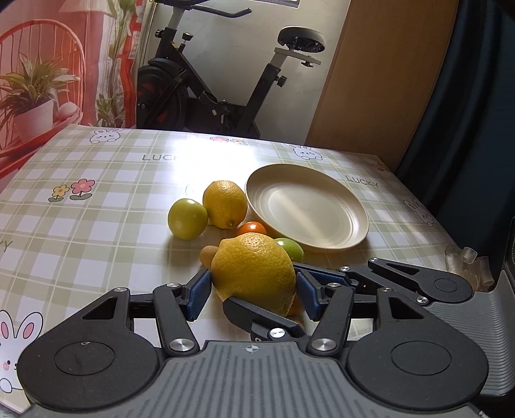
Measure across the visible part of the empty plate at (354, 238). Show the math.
True size: about 19.2 cm
Edges: (247, 179), (366, 236)
Apparent size = sqrt((366 - 247)^2 + (236 - 179)^2) = 132 px
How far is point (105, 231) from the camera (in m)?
0.257
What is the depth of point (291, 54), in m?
0.822
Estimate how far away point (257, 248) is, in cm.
14.4
